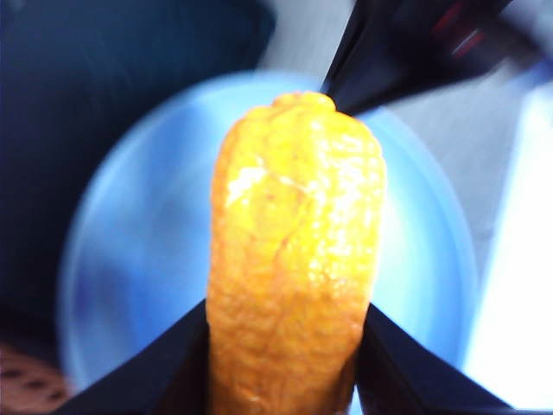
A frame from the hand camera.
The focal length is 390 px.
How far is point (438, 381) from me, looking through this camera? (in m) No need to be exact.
Depth: 0.07 m.
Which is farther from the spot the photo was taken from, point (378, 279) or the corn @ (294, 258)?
Point (378, 279) is further.
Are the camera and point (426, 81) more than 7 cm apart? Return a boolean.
True
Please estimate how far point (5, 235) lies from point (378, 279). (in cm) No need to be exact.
Roughly 23 cm in a straight line.
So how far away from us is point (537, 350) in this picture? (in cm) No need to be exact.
About 32 cm from the camera.
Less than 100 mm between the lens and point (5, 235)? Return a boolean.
False
